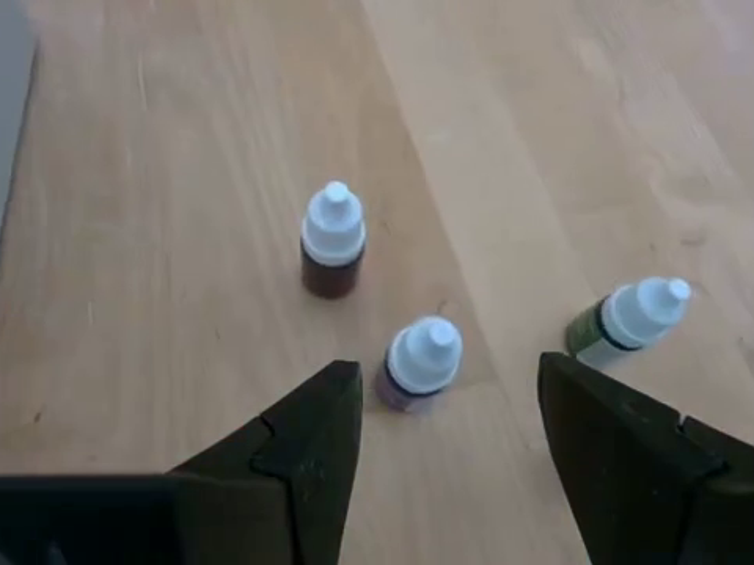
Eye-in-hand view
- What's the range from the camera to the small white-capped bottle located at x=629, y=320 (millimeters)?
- approximately 141 mm
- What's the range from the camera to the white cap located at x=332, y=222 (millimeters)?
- approximately 129 mm
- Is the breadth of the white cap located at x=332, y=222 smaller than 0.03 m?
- yes
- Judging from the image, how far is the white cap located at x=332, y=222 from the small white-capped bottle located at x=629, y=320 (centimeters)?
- approximately 8.6 cm
